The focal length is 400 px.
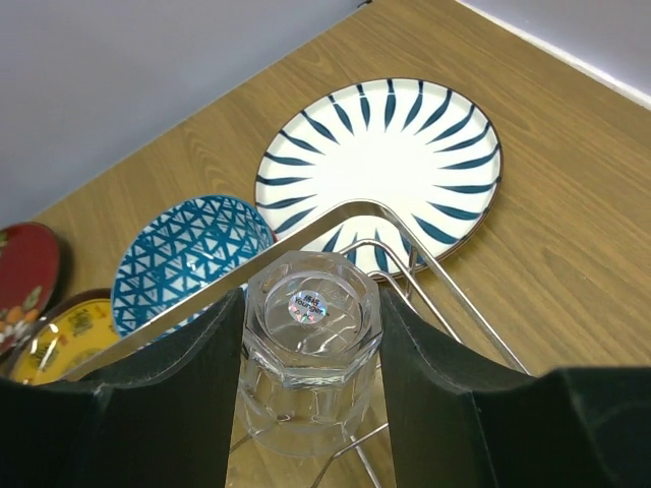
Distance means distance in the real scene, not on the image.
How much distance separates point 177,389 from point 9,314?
40.5cm

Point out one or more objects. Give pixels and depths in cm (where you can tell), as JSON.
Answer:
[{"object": "blue patterned bowl", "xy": [183, 254], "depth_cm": 30.8}, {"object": "blue-striped white plate", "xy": [407, 153], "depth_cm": 33.5}, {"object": "clear glass", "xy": [309, 341]}, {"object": "dish rack", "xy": [437, 275]}]

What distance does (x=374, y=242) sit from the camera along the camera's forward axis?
0.962ft

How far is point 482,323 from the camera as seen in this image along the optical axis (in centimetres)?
25.3

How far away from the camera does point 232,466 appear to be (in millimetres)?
263

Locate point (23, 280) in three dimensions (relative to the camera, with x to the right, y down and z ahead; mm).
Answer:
(-303, 34, 393)

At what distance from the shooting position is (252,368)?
136 millimetres

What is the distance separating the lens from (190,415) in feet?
0.291

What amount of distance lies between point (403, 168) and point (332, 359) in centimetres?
23.4

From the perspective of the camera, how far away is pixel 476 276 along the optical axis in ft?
0.910

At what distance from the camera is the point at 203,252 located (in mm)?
311

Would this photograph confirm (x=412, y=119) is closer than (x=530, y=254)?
No

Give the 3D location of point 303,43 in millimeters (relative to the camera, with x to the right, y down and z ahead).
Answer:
(-31, -259, 507)

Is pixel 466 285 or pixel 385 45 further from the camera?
pixel 385 45

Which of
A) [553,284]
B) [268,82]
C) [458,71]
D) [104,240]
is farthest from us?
[268,82]

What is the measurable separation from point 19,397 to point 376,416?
0.238m

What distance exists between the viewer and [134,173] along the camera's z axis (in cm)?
43.8

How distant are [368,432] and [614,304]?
0.173 metres
